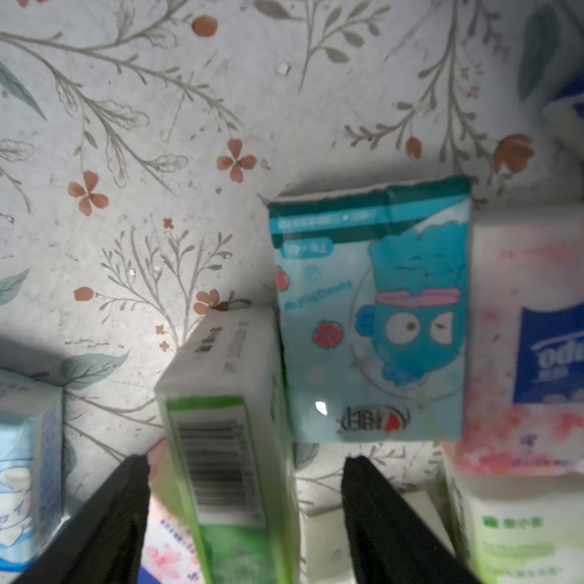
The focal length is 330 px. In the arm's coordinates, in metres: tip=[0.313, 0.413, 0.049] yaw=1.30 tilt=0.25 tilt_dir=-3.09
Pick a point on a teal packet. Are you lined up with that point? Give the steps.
Teal packet: pixel (373, 313)
Going straight down, the gripper lands at: (251, 472)
Offset right in the image ≈ 0.034 m
Offset up in the image ≈ 0.043 m
Image right, in the arm's axes = (cos(yaw), sin(yaw)) = (cos(1.30), sin(1.30)) = (0.267, 0.964)
Image up, in the arm's axes = (-sin(yaw), cos(yaw)) = (-0.964, 0.267)
Move = offset right * image right + offset up * image up = 0.034 * (0.267, 0.964) + 0.043 * (-0.964, 0.267) = (-0.032, 0.044) m
Goal = tip + move = (0.313, 0.413) + (-0.032, 0.044) = (0.281, 0.457) m
Length of the move = sqrt((-0.032)^2 + 0.044^2) = 0.054 m
Lined up (within 0.02 m)? 0.054 >= 0.02, so no
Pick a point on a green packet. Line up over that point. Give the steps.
Green packet: pixel (227, 404)
Going straight down, the gripper lands at: (251, 472)
Offset right in the image ≈ -0.005 m
Offset up in the image ≈ 0.029 m
Image right, in the arm's axes = (cos(yaw), sin(yaw)) = (cos(1.30), sin(1.30)) = (0.267, 0.964)
Image up, in the arm's axes = (-sin(yaw), cos(yaw)) = (-0.964, 0.267)
Move = offset right * image right + offset up * image up = -0.005 * (0.267, 0.964) + 0.029 * (-0.964, 0.267) = (-0.029, 0.003) m
Goal = tip + move = (0.313, 0.413) + (-0.029, 0.003) = (0.284, 0.416) m
Length of the move = sqrt((-0.029)^2 + 0.003^2) = 0.029 m
Lined up to begin with (within 0.02 m)? 0.029 >= 0.02, so no
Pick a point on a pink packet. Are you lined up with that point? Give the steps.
Pink packet: pixel (575, 344)
Going straight down, the gripper lands at: (251, 472)
Offset right in the image ≈ 0.088 m
Offset up in the image ≈ 0.037 m
Image right, in the arm's axes = (cos(yaw), sin(yaw)) = (cos(1.30), sin(1.30)) = (0.267, 0.964)
Image up, in the arm's axes = (-sin(yaw), cos(yaw)) = (-0.964, 0.267)
Move = offset right * image right + offset up * image up = 0.088 * (0.267, 0.964) + 0.037 * (-0.964, 0.267) = (-0.012, 0.095) m
Goal = tip + move = (0.313, 0.413) + (-0.012, 0.095) = (0.301, 0.508) m
Length of the move = sqrt((-0.012)^2 + 0.095^2) = 0.096 m
Lined up (within 0.02 m)? 0.096 >= 0.02, so no
